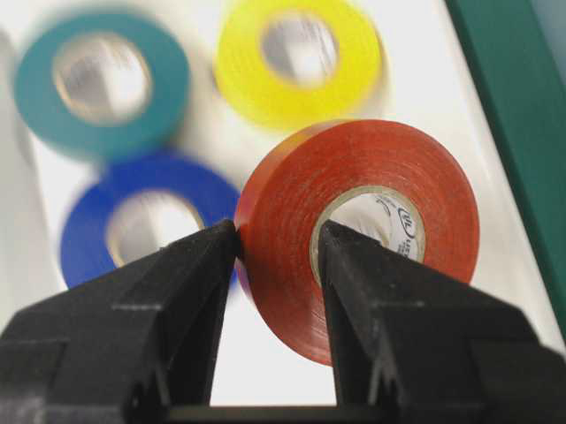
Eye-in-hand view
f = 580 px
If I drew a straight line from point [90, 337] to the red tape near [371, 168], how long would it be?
90 mm
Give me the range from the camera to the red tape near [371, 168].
149 mm
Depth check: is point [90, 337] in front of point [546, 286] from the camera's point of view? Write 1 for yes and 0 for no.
1
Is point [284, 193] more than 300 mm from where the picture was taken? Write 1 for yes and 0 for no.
0
